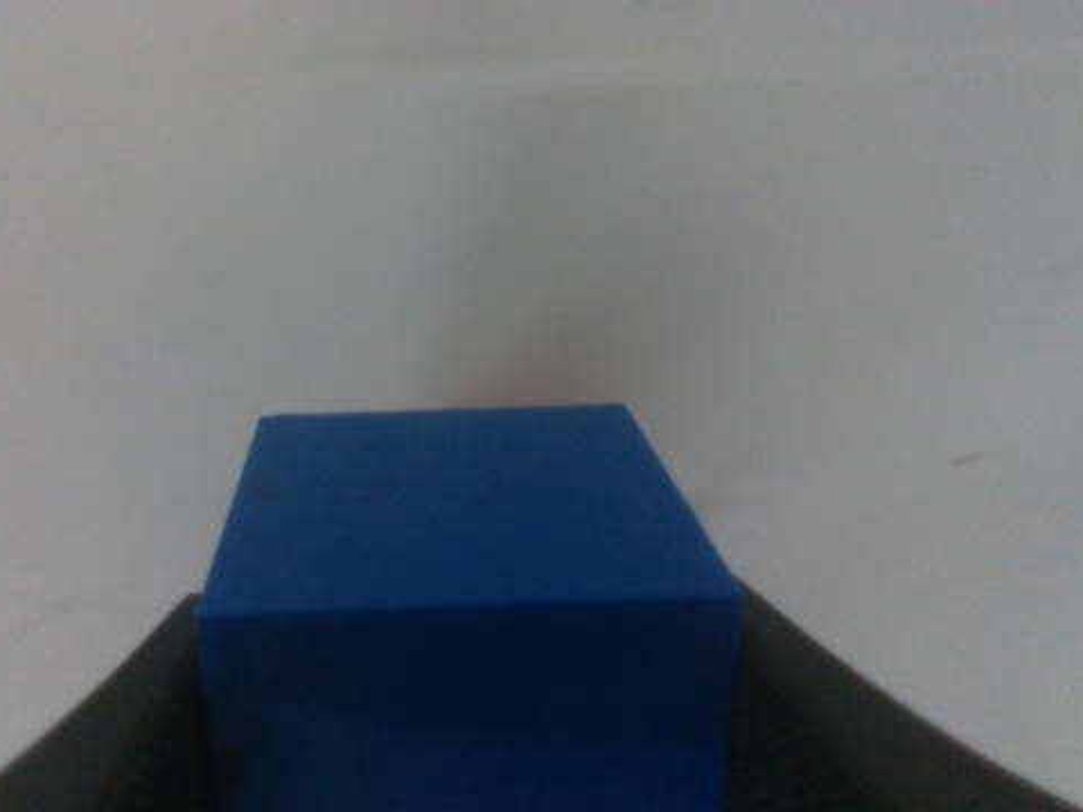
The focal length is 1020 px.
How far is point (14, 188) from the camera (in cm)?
27.9
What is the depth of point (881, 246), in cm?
29.0
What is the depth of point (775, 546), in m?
0.293
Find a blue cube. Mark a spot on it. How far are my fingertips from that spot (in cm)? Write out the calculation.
Where the fingertips would meet: at (485, 656), depth ≈ 11.9 cm
Blue cube: at (470, 607), depth ≈ 10.6 cm
Ahead = object depth - fingertip depth = 10.6 - 11.9 = -1.3 cm
Right of the fingertips ≈ -0.2 cm
Down from the fingertips ≈ -0.8 cm
Straight-line distance = sqrt(ahead^2 + right^2 + down^2) = sqrt((-1.3)^2 + (-0.2)^2 + (-0.8)^2) = 1.5 cm
